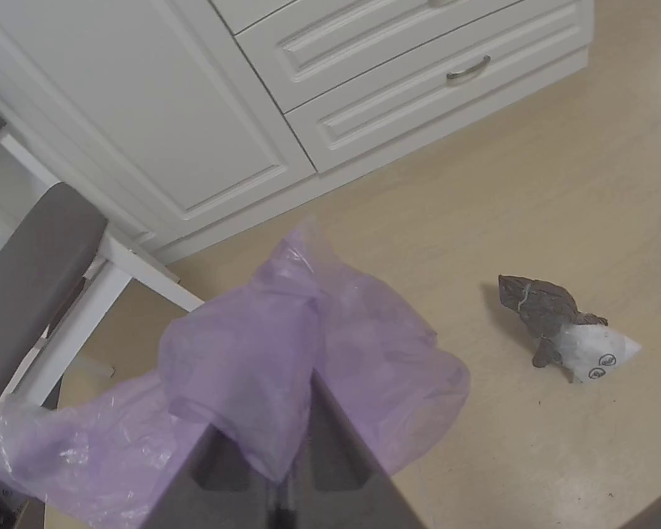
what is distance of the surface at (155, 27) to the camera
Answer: roughly 0.377 m
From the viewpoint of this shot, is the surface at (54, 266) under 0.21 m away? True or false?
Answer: false
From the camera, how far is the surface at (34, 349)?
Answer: roughly 0.297 m
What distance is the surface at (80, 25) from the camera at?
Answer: roughly 0.326 m
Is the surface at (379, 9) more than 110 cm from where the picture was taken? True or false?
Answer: false
